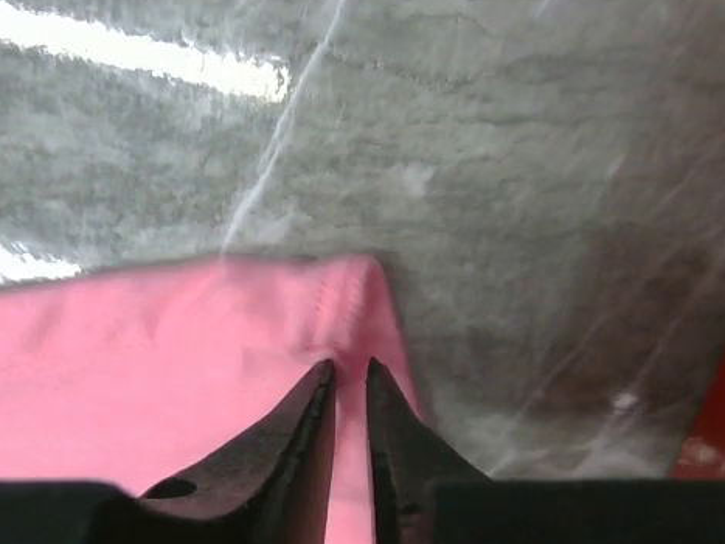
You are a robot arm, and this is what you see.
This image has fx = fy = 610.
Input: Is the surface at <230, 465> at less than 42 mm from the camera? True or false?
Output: False.
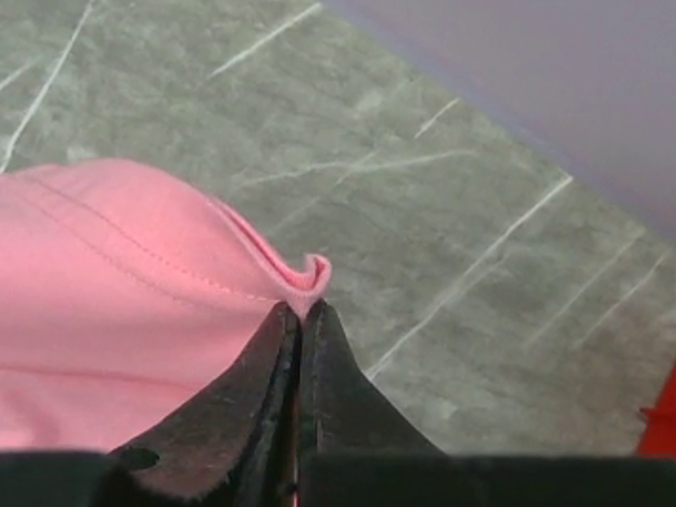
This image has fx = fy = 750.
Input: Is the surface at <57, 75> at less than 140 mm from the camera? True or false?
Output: False.
